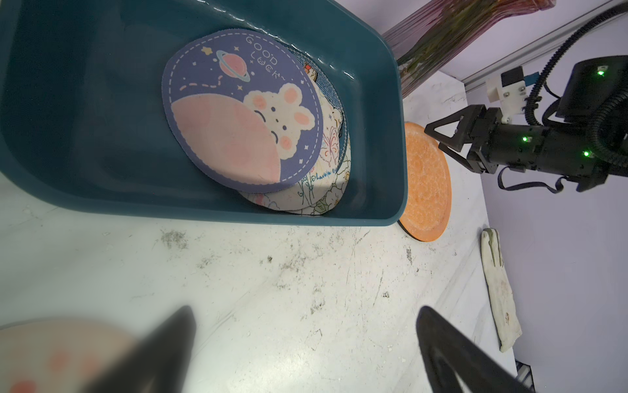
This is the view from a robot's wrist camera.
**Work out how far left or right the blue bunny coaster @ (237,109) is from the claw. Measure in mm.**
Left by 75 millimetres.

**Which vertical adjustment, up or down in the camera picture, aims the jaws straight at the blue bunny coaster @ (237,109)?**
Up.

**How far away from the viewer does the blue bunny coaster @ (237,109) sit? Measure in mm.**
About 229 millimetres.

